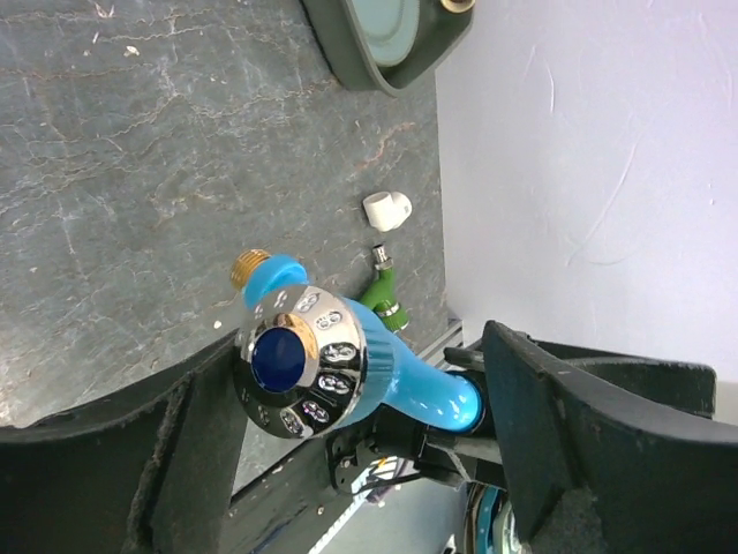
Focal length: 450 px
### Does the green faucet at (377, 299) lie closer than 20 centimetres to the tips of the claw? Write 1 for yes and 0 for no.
0

